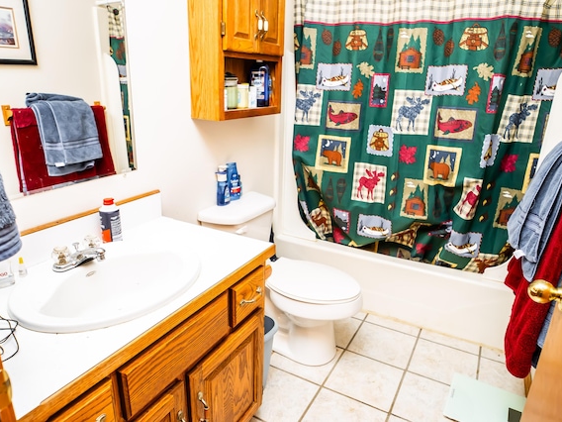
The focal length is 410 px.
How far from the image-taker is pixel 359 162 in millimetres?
2172

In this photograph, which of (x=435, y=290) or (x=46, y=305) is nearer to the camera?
(x=46, y=305)

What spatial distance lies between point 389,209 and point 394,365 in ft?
2.53

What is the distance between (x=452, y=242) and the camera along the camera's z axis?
6.80 ft

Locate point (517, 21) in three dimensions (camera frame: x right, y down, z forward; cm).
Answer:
(98, -78, 173)

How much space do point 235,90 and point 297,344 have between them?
1228 millimetres

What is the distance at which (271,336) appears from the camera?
5.61 feet

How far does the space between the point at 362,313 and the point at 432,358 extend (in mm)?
480

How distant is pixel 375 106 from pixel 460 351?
1319 millimetres

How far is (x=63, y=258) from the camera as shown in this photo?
116 cm

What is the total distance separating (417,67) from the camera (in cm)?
195

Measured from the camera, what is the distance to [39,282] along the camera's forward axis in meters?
1.05

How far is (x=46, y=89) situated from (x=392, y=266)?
1831mm

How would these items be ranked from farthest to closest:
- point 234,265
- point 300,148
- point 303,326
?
1. point 300,148
2. point 303,326
3. point 234,265

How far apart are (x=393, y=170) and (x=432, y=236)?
0.40 meters

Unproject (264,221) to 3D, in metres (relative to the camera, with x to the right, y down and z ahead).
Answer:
(-0.08, 0.05, 1.98)

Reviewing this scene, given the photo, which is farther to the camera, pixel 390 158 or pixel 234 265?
pixel 390 158

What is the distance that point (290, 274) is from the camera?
6.48ft

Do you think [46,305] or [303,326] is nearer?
[46,305]

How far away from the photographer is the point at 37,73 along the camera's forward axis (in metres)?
1.12

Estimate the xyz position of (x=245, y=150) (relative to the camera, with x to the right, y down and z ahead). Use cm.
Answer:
(-18, -31, 209)

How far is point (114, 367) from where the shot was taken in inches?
32.8

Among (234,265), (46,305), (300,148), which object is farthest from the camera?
(300,148)
